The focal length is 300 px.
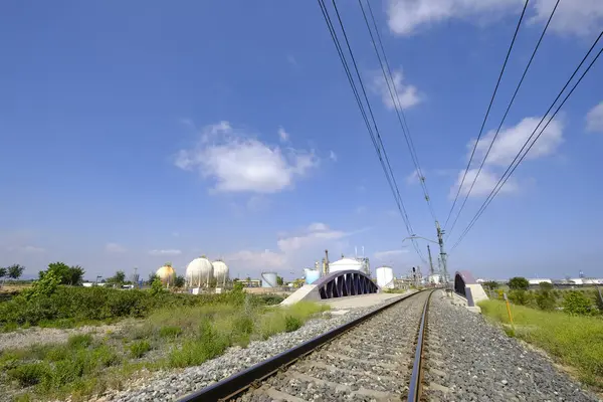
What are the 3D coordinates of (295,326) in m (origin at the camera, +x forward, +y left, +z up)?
(13.36, 0.25, -5.55)

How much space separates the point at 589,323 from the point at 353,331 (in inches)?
310

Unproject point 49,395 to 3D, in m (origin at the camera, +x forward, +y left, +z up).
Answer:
(6.61, 5.52, -4.27)

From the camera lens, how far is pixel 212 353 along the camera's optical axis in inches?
336

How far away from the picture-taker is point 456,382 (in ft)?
17.8

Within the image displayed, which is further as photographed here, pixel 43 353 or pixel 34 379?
pixel 43 353

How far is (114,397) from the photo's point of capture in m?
5.66

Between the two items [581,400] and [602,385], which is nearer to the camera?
[581,400]

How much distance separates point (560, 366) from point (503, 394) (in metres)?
5.22

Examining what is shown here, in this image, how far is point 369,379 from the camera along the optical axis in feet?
17.2

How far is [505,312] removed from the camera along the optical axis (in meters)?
17.7

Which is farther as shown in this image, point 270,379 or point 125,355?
point 125,355

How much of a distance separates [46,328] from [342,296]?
2998cm

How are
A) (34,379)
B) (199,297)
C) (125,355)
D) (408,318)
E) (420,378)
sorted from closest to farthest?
(420,378)
(34,379)
(125,355)
(408,318)
(199,297)

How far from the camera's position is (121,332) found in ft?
58.0

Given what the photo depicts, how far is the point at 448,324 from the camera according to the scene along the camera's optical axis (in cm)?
1384

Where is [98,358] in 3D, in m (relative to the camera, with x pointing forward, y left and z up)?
(9.61, 6.46, -5.02)

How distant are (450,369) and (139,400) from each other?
19.5ft

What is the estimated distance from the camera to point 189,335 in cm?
1423

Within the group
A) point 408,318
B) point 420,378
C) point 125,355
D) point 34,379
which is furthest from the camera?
point 408,318

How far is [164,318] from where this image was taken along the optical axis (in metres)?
18.4

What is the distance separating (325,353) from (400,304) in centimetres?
2119

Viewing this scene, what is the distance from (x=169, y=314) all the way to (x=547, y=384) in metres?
19.4
